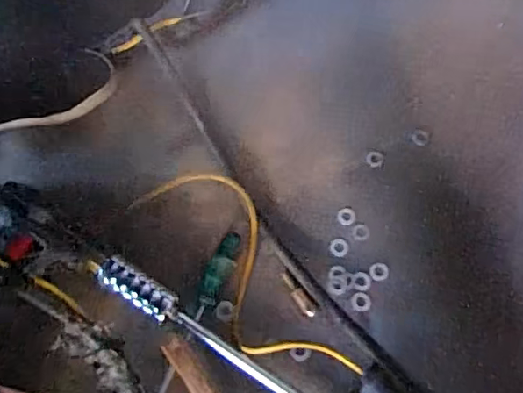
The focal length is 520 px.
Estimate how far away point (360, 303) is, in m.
0.657
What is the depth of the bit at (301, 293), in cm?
65.9
